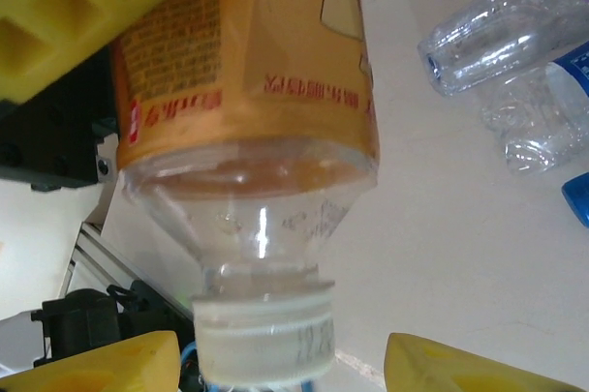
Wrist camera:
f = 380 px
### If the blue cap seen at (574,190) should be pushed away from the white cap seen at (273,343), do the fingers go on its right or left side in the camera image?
left

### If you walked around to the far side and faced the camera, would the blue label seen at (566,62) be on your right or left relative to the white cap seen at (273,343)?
left

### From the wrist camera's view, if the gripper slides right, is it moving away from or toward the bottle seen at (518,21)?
toward

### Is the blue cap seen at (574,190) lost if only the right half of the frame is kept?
no

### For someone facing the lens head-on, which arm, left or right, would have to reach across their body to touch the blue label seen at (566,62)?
right

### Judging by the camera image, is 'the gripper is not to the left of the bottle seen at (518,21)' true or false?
false

